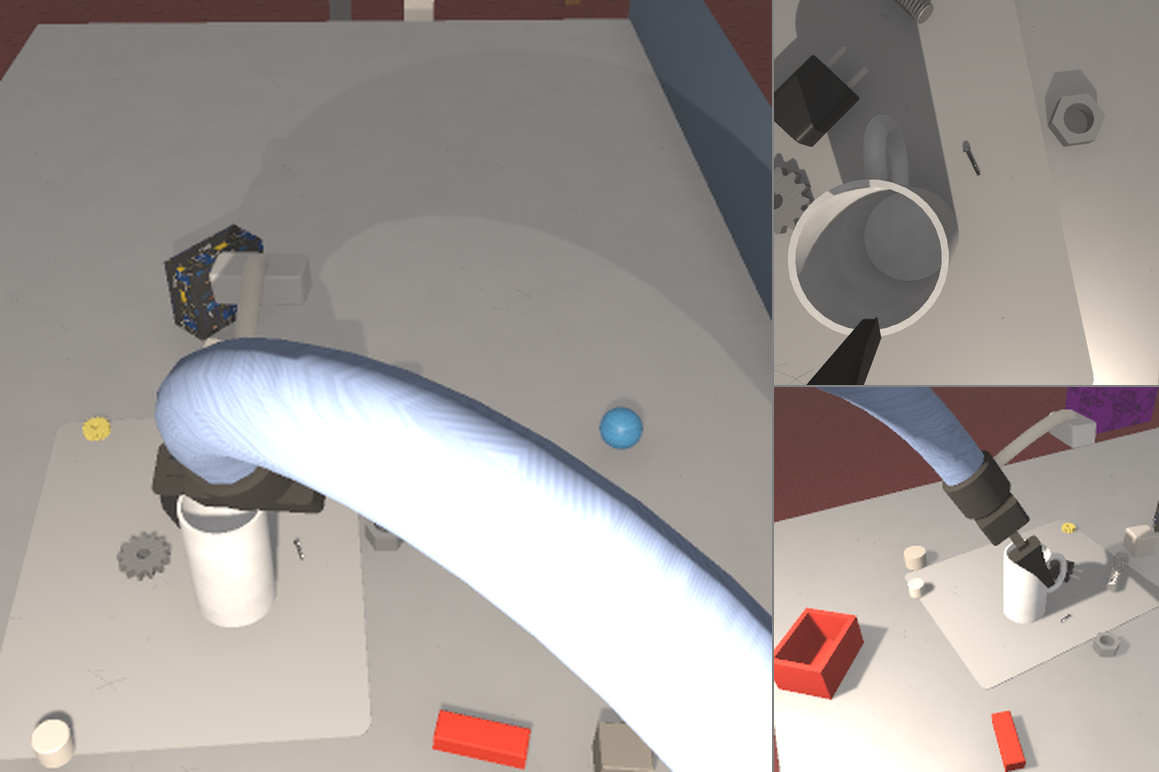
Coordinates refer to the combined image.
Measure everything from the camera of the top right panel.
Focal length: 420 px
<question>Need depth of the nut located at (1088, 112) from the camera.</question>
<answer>28.0 cm</answer>
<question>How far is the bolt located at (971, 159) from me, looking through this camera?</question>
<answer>28.6 cm</answer>
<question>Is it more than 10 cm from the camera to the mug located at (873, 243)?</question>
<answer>Yep</answer>
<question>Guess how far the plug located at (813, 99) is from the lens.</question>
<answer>26.7 cm</answer>
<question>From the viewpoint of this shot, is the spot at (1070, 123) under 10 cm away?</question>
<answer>Nope</answer>
